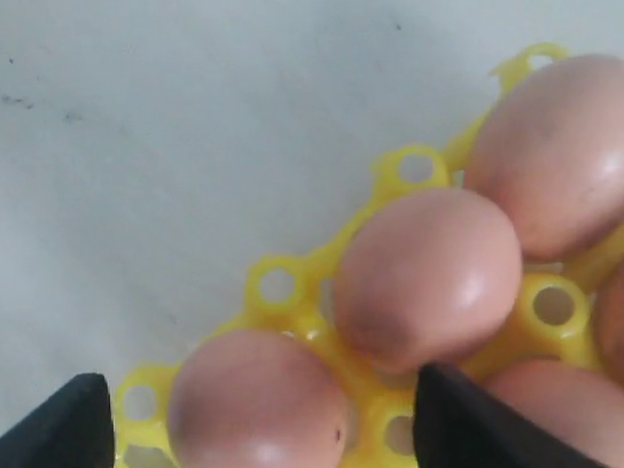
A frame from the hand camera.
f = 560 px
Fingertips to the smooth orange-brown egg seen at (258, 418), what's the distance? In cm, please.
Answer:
About 0.3 cm
